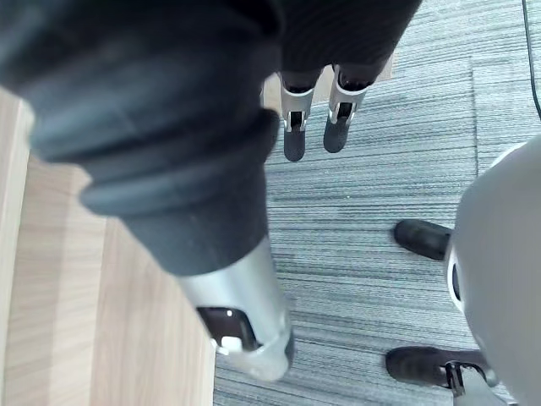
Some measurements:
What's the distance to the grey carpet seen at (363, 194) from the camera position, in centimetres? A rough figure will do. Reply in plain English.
Looks like 59 cm.
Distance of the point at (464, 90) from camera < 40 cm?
No.
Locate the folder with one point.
This photo doesn't show any folder.
